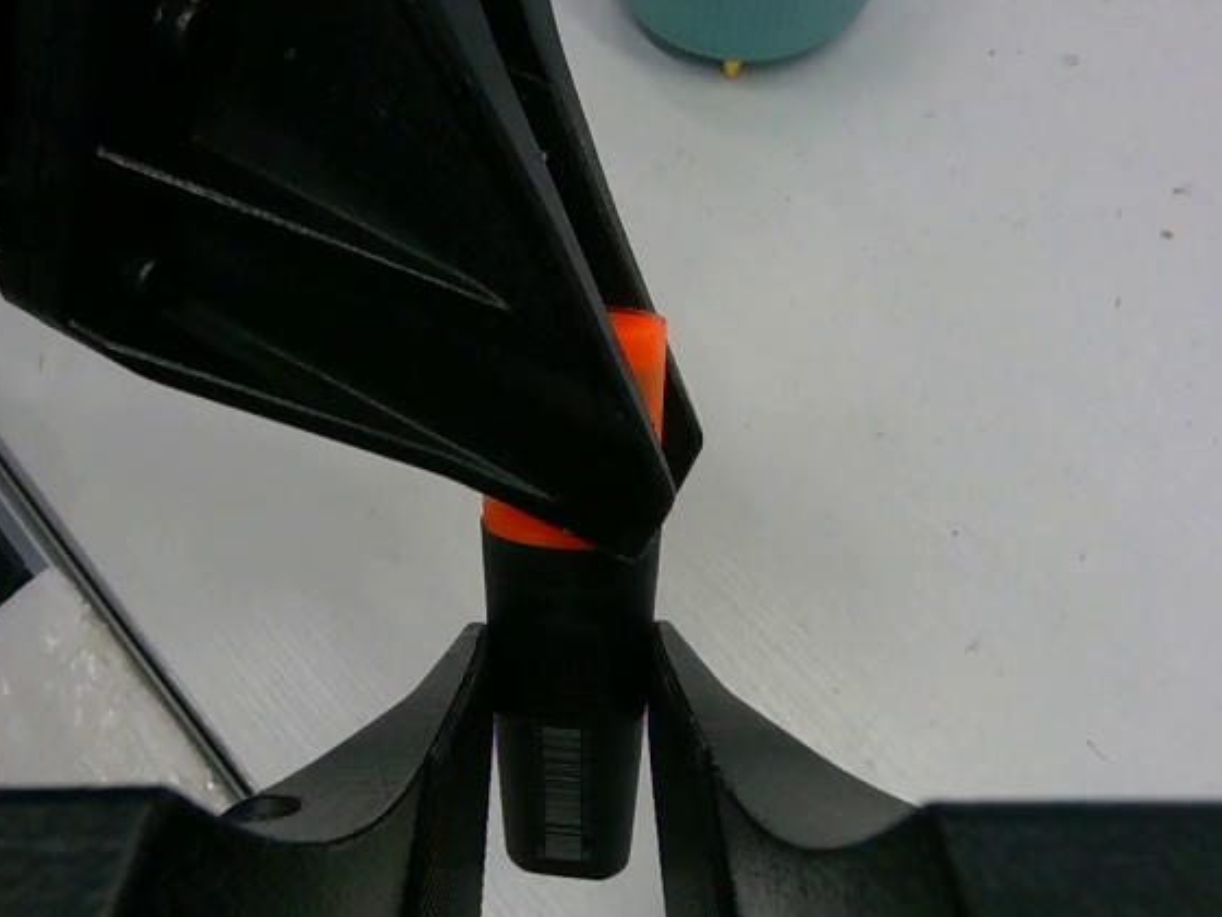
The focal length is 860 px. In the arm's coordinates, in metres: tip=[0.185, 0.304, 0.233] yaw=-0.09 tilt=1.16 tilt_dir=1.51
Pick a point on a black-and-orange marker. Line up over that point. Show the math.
Black-and-orange marker: pixel (568, 723)
Where the gripper would land: (572, 618)
Offset right in the picture ≈ 0.000 m
Offset up in the picture ≈ -0.018 m
Picture right, in the arm's axes = (cos(yaw), sin(yaw)) = (cos(-0.09), sin(-0.09)) = (0.996, -0.090)
Picture up, in the arm's axes = (-sin(yaw), cos(yaw)) = (0.090, 0.996)
Move = offset right * picture right + offset up * picture up = 0.000 * (0.996, -0.090) + (-0.018) * (0.090, 0.996) = (-0.002, -0.018) m
New position = tip + move = (0.185, 0.304) + (-0.002, -0.018) = (0.183, 0.286) m
Length of the move = sqrt((-0.002)^2 + (-0.018)^2) = 0.018 m
Already lined up (within 0.02 m)? 0.018 < 0.02, so yes
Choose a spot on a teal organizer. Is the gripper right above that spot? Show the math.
Teal organizer: pixel (749, 12)
Where the gripper would land: (572, 618)
Offset right in the picture ≈ 0.070 m
Offset up in the picture ≈ 0.313 m
Picture right, in the arm's axes = (cos(yaw), sin(yaw)) = (cos(-0.09), sin(-0.09)) = (0.996, -0.090)
Picture up, in the arm's axes = (-sin(yaw), cos(yaw)) = (0.090, 0.996)
Move = offset right * picture right + offset up * picture up = 0.070 * (0.996, -0.090) + 0.313 * (0.090, 0.996) = (0.098, 0.305) m
New position = tip + move = (0.185, 0.304) + (0.098, 0.305) = (0.283, 0.609) m
Length of the move = sqrt(0.098^2 + 0.305^2) = 0.320 m
Lined up (within 0.02 m)? 0.320 >= 0.02, so no
